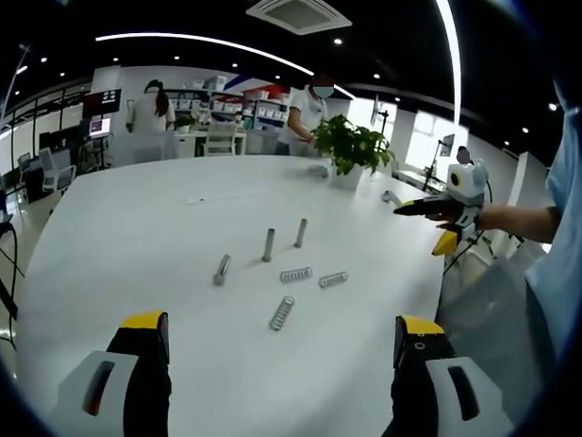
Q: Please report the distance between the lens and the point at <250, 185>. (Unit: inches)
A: Approx. 27.0 in
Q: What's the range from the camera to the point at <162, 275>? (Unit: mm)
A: Approx. 244 mm
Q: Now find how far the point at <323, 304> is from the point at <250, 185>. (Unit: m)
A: Approx. 0.520 m
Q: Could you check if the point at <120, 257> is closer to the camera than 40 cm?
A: Yes
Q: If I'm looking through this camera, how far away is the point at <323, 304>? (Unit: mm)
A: Approx. 264 mm
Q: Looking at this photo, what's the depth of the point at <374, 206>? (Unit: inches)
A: Approx. 29.7 in
